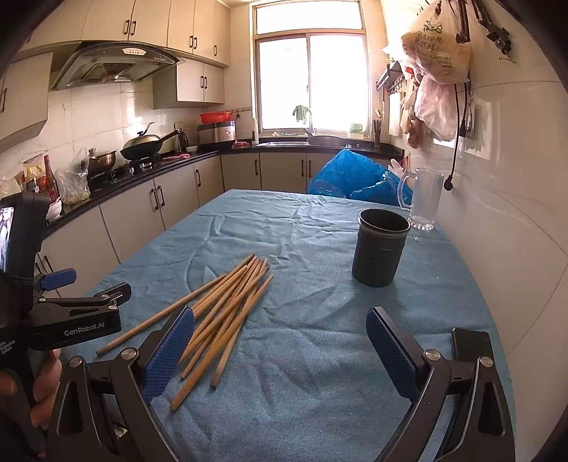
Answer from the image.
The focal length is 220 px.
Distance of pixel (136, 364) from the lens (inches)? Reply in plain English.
Depth: 2.4 in.

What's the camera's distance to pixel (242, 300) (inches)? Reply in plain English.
That's 11.6 in.

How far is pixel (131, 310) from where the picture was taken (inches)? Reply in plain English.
10.5 in or so.

